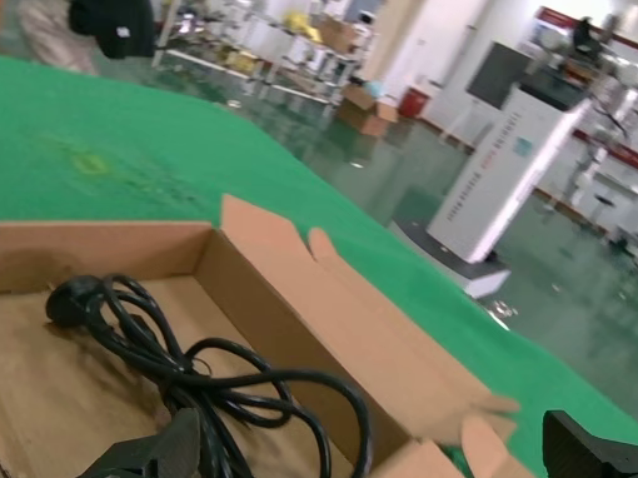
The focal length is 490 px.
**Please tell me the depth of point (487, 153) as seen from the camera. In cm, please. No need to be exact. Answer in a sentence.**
From the lens, point (487, 153) is about 233 centimetres away.

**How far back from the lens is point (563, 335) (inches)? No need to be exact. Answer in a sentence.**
Point (563, 335) appears at a camera distance of 121 inches.

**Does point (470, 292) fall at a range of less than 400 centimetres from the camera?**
Yes

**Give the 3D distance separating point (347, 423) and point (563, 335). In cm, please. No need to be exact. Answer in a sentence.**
The actual distance between point (347, 423) and point (563, 335) is close to 317 centimetres.

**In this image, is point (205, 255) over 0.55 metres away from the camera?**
No

